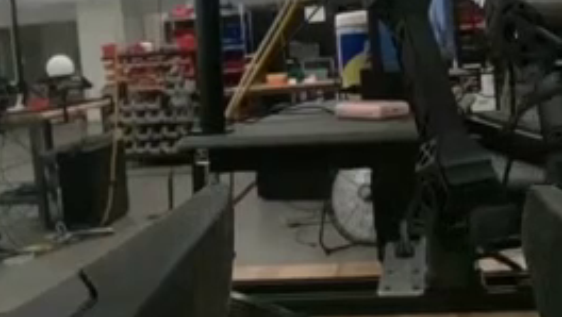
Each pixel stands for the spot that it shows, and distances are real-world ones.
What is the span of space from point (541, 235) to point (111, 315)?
62 mm

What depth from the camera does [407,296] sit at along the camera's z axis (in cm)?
80.0

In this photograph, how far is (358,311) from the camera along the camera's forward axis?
806 millimetres

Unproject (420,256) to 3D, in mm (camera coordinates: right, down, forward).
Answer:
(179, 124, 888)

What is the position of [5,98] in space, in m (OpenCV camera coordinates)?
(-1.661, -0.367, 4.240)

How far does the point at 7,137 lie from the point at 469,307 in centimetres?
407.9

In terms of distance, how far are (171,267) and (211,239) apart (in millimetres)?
13

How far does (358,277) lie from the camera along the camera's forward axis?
2.883ft

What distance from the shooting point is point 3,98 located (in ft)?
13.852

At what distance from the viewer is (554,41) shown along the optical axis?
509mm

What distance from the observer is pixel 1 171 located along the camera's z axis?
14.165 ft

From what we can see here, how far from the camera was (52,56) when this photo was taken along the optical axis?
16.062 feet

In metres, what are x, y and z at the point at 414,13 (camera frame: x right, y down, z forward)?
(0.140, -0.152, 0.709)

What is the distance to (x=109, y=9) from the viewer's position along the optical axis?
4921 mm

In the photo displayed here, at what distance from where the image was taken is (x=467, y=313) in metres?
0.764

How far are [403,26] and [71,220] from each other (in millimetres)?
3437

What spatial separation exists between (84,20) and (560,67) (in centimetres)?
478.2

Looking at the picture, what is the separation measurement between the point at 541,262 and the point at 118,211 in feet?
13.123
